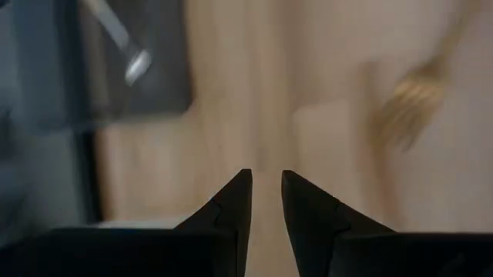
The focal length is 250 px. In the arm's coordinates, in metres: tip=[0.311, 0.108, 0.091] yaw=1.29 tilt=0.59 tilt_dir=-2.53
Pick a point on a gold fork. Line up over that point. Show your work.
Gold fork: pixel (404, 115)
Spot straight below the gripper: (319, 165)
Offset right in the picture ~ 0.059 m
Offset up in the picture ~ 0.037 m
Picture right, in the arm's axes = (cos(yaw), sin(yaw)) = (cos(1.29), sin(1.29)) = (0.277, 0.961)
Picture up, in the arm's axes = (-sin(yaw), cos(yaw)) = (-0.961, 0.277)
Move = offset right * picture right + offset up * picture up = 0.059 * (0.277, 0.961) + 0.037 * (-0.961, 0.277) = (-0.019, 0.067) m
New position = tip + move = (0.311, 0.108) + (-0.019, 0.067) = (0.292, 0.175) m
Length of the move = sqrt((-0.019)**2 + 0.067**2) = 0.070 m
Lined up before the move (within 0.02 m)? 0.070 >= 0.02, so no
